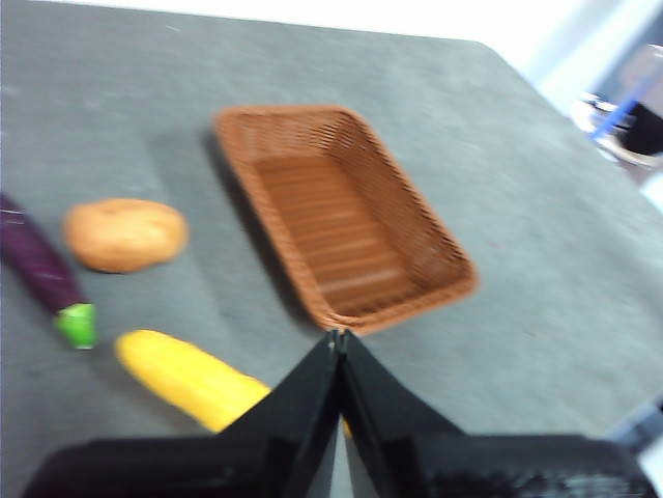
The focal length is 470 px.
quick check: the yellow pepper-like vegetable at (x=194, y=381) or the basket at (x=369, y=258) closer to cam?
The yellow pepper-like vegetable.
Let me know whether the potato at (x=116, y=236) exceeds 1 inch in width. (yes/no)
Yes.
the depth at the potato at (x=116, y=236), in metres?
Estimated at 0.377 metres.
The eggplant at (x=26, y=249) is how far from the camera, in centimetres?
Depth: 35.7 centimetres.
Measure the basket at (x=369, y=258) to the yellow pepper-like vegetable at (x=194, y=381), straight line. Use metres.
About 0.248 metres, straight-line.
